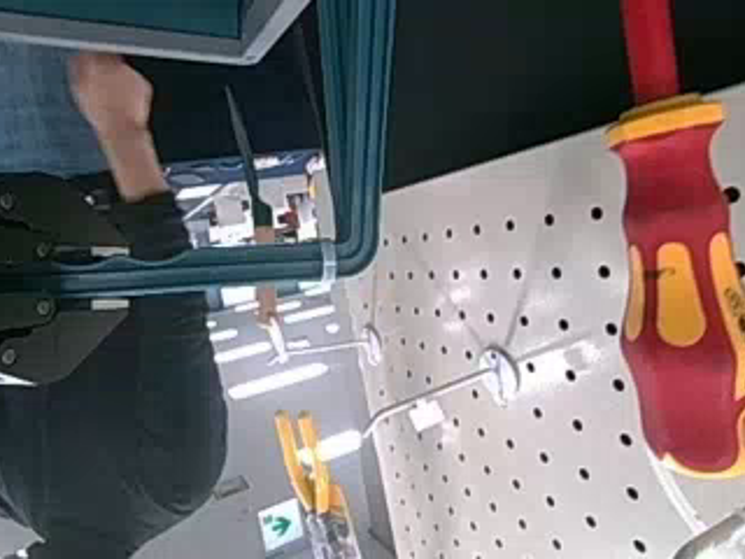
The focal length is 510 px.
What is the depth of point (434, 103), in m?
0.365
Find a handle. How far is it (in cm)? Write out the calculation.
Position in the image: (694, 336)
Edge pixels: (646, 106), (724, 475)
Size in pixels = sqrt((724 - 646)^2 + (475 - 106)^2) = 377 px
Real size ≈ 9.6 cm
Depth = focal length * real size / size in pixels = 510 * 9.6 / 377 = 13.0 cm
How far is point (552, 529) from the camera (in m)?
0.316
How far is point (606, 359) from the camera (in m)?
0.256
